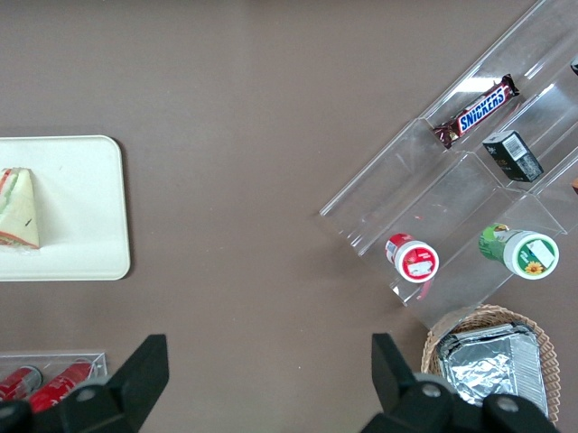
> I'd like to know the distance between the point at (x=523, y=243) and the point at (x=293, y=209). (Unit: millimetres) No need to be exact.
333 millimeters
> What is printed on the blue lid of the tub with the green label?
The lid is white and green, not blue.
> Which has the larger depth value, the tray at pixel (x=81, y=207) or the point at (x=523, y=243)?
the tray at pixel (x=81, y=207)
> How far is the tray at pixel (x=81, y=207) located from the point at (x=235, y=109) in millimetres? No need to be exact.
315 millimeters
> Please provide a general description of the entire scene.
Several food items and packages are arranged on a plain brownish-grey surface. A wedge-shaped sandwich rests on a pale tray at the left, while a clear compartmented organiser at the right holds a wrapped bar, a dark box and two small tubs. A foil-wrapped item sits in a woven basket, red cans lie in a clear container, and dark gripper parts appear along the lower edge.
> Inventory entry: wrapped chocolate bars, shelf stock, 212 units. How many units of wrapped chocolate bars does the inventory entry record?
212 units.
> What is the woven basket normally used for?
Holding or carrying items.
